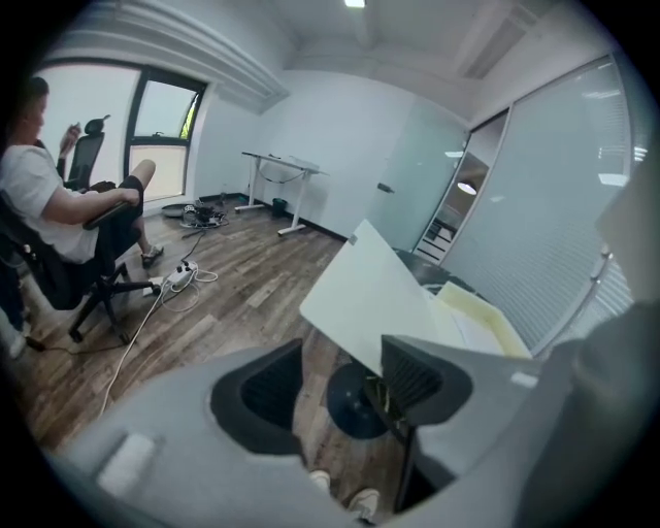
Operator: Depth reading at the spot at column 308, row 212?
Robot: 2.37m
Operator: how far away is the spot at column 353, row 194 from the camera in this shot
Robot: 2.06m
Operator: From where this photo was taken, how far away is the spot at column 251, row 286?
Robot: 1.09m
Operator: I'd like to know which is nearer the camera: the spot at column 281, row 322 or the spot at column 288, row 212.
Robot: the spot at column 281, row 322
Operator: At what distance from the camera does the spot at column 448, row 157 appear?
Robot: 1.51m
Operator: Please give distance of the spot at column 308, row 212 from the spot at column 320, row 162.
Robot: 0.77m
Operator: The spot at column 320, row 162 is how far from the camera?
Robot: 1.99m
